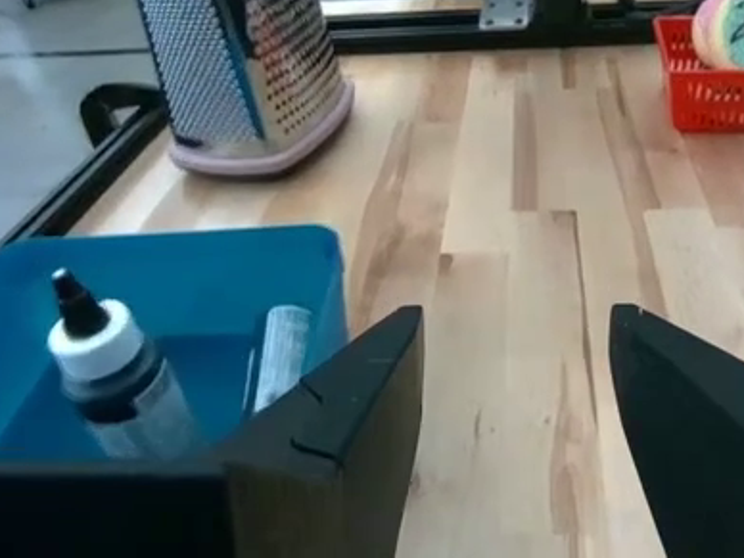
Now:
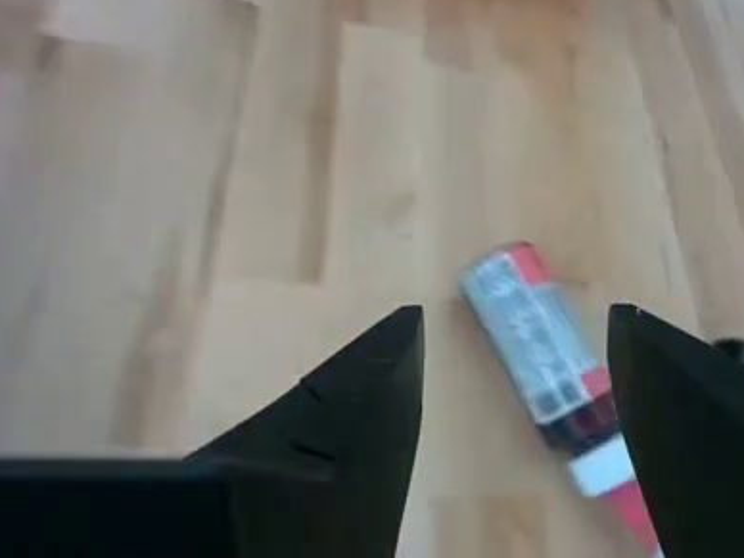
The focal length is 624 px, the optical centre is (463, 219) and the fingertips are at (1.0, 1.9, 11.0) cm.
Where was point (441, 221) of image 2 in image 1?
out of view
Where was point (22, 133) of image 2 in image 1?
[442, 317]
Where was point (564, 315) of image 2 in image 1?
out of view
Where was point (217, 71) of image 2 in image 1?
[559, 260]
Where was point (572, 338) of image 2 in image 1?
out of view
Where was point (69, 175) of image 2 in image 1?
[478, 340]
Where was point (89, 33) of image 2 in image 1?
[467, 248]
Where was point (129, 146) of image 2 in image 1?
[512, 317]
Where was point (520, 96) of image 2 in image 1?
out of view
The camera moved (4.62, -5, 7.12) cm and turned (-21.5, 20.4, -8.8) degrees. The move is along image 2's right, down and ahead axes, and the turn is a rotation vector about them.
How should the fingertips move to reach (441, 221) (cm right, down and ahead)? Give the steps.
Match in image 1: out of view, so can't triangulate
Estimated depth ≈ 28.5 cm
Right of the camera = (x − centre x) × depth / focal length = (441 − 463) × 28.5 / 624 = -1.0 cm
Down from the camera = (y − centre y) × depth / focal length = (221 − 219) × 28.5 / 624 = 0.1 cm
Offset = (right, down, depth) − fingertips = (-1.0, 0.1, 28.5) − (1.0, 1.9, 11.0) = (-2.0, -1.8, 17.5) cm
Between the fingers? no
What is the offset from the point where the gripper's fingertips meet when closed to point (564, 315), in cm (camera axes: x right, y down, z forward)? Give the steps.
Match in image 1: out of view, so can't triangulate
Estimated depth ≈ 23.9 cm
Right of the camera = (x − centre x) × depth / focal length = (564 − 463) × 23.9 / 624 = 3.9 cm
Down from the camera = (y − centre y) × depth / focal length = (315 − 219) × 23.9 / 624 = 3.7 cm
Offset = (right, down, depth) − fingertips = (3.9, 3.7, 23.9) − (1.0, 1.9, 11.0) = (2.9, 1.8, 12.9) cm
Between the fingers? no
